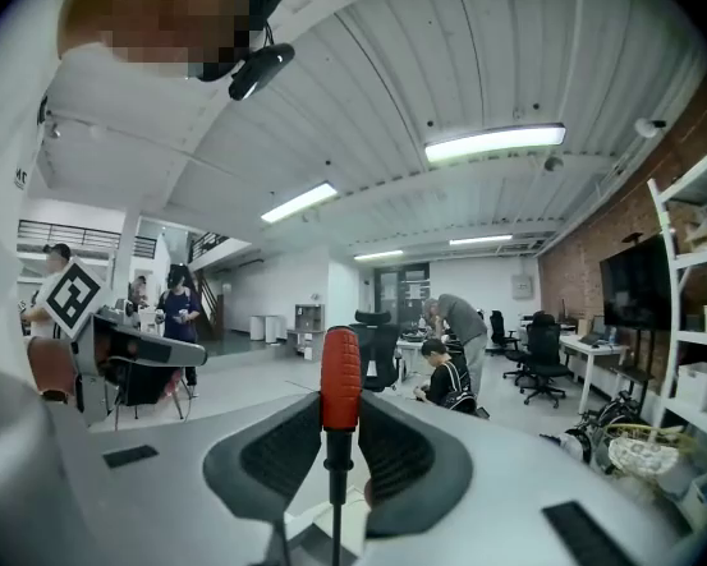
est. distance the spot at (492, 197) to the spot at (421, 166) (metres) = 1.36
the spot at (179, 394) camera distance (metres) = 1.69
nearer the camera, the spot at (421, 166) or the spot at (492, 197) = spot at (421, 166)
